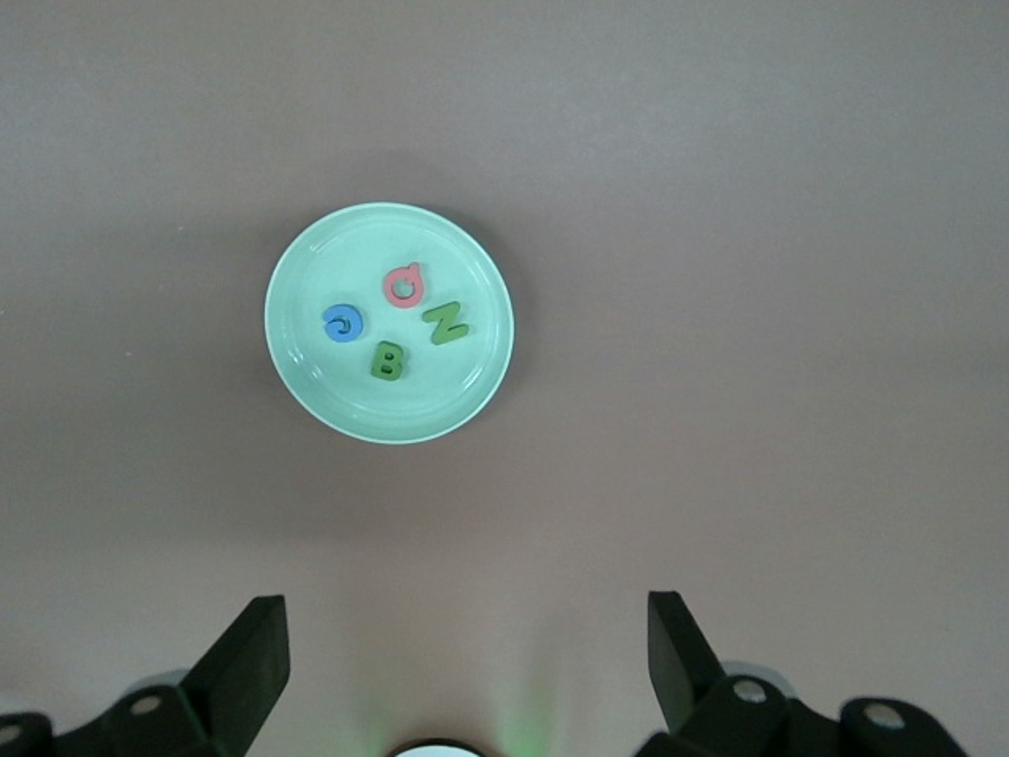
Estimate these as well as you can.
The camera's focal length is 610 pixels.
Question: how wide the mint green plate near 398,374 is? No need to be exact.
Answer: Approx. 20 centimeters.

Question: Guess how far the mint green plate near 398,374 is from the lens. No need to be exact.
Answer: Approx. 52 centimeters.

